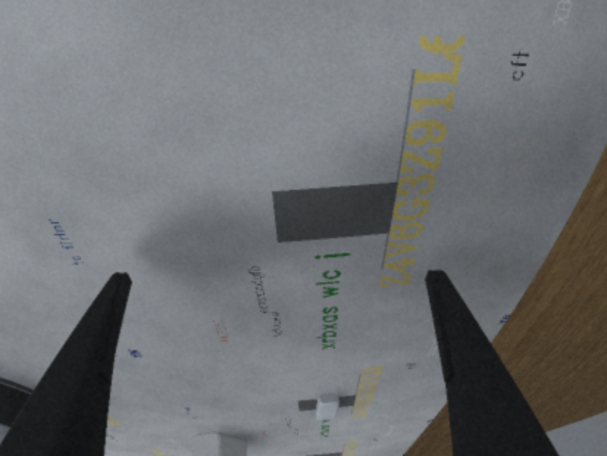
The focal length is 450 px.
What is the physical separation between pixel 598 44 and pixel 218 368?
0.201m

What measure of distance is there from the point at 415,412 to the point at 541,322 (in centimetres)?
170.0

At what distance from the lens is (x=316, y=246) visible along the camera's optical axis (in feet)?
0.457

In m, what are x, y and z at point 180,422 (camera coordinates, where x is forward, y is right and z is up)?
(0.281, -0.084, -0.135)

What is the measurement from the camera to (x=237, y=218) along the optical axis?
12.7 centimetres

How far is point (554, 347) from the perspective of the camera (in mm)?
1983

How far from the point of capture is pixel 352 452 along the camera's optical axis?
1.290 feet

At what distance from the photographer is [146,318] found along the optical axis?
6.60 inches

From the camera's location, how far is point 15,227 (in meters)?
0.123

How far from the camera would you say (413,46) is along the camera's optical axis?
89 mm

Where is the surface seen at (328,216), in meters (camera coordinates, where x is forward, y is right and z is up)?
(0.129, 0.007, 0.003)

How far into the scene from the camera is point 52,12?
0.075m
